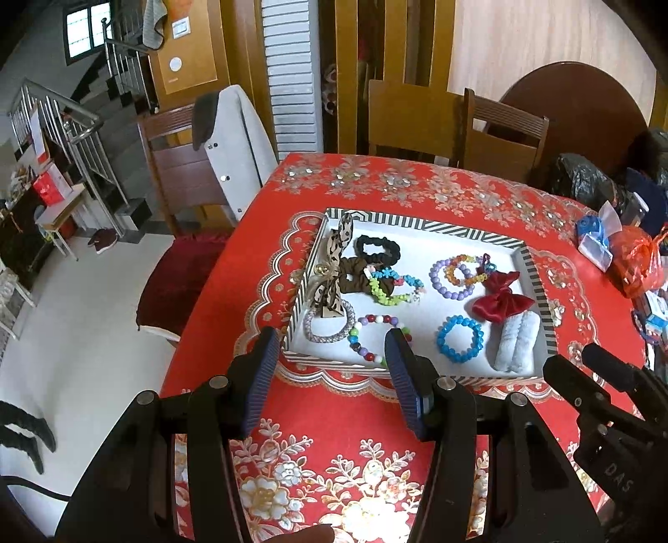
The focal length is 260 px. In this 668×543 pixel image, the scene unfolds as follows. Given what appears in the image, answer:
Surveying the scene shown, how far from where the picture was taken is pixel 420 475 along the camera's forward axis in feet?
0.605

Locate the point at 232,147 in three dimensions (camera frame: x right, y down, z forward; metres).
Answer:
(-0.313, -0.398, 0.706)

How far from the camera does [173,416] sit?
62 mm

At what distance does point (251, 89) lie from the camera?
0.801 m

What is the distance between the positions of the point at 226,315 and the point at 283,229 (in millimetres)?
168

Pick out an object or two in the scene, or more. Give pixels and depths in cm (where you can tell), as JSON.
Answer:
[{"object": "red floral tablecloth", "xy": [334, 439], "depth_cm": 21.6}, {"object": "multicolour bead bracelet", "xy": [373, 338]}, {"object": "clear sparkly bangle", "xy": [327, 324]}, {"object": "black scrunchie", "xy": [377, 251]}, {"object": "striped tray", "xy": [421, 226], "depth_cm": 36.3}, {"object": "leopard-print bow", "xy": [332, 276], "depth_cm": 31.4}]

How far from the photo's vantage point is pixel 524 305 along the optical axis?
0.255 meters

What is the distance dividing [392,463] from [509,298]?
0.243 m

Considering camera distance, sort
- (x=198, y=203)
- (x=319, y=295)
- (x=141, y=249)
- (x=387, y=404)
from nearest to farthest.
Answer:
1. (x=387, y=404)
2. (x=319, y=295)
3. (x=198, y=203)
4. (x=141, y=249)

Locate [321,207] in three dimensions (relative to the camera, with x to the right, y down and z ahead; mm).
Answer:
(-17, -114, 438)

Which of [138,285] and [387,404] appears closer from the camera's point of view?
[387,404]

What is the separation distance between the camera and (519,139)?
0.751 metres

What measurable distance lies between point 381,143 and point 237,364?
1007 millimetres

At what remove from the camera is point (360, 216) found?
1.231 feet

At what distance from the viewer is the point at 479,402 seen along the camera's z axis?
68 millimetres

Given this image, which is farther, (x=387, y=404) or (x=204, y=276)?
(x=204, y=276)

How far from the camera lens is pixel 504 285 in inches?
11.58

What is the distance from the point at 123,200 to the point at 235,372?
2.306m
